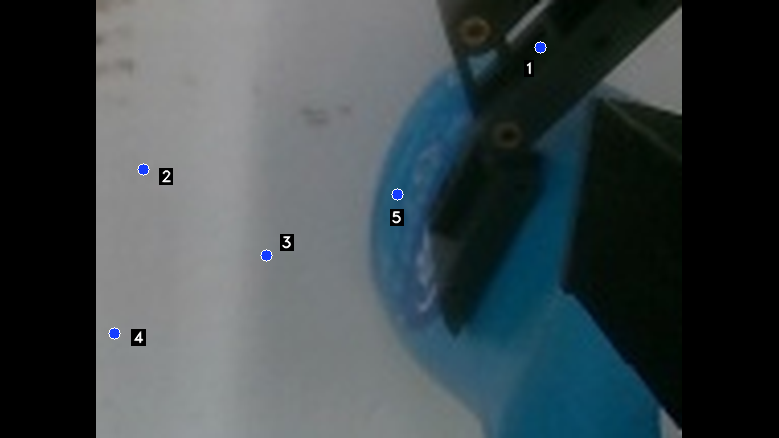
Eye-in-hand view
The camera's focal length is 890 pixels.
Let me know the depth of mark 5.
26.9 cm
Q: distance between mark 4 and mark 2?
5.9 cm
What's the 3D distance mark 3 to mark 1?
15.4 cm
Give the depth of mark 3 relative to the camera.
30.3 cm
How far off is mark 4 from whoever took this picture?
30.1 cm
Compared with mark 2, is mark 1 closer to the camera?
Yes
